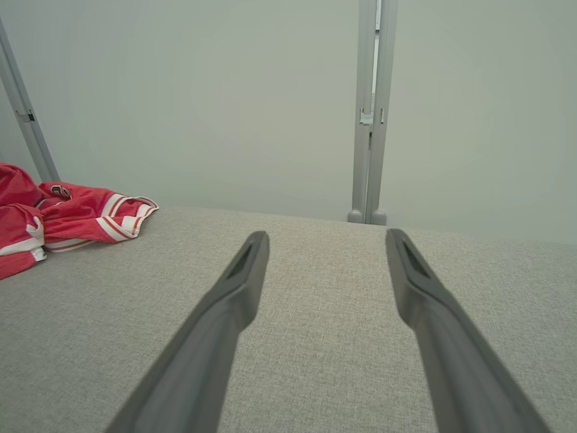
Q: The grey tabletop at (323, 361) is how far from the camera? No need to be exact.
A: 23 cm, roughly.
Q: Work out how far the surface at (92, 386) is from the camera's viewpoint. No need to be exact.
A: About 22 cm from the camera.
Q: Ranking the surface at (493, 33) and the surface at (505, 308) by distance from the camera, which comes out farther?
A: The surface at (493, 33) sits farther back.
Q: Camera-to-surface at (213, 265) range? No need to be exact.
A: Estimated at 35 cm.
